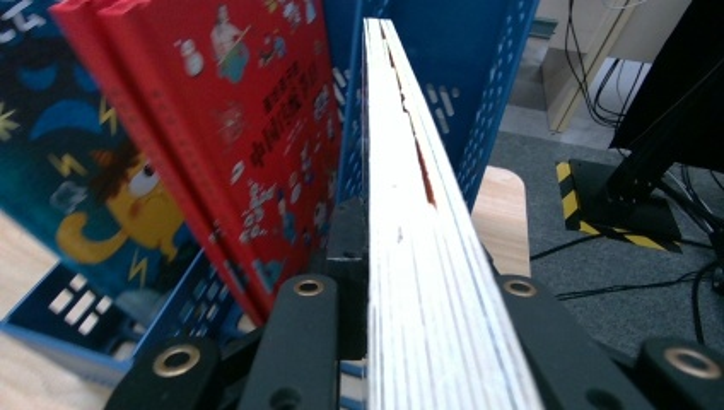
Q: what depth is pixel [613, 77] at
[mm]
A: Around 1501 mm
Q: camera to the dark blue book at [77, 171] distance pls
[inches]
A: Around 7.9 in
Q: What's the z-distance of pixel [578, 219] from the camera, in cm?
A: Around 118.1 cm
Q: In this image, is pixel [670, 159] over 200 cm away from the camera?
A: No
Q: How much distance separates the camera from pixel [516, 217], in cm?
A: Around 39.6 cm
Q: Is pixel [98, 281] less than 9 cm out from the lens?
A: No
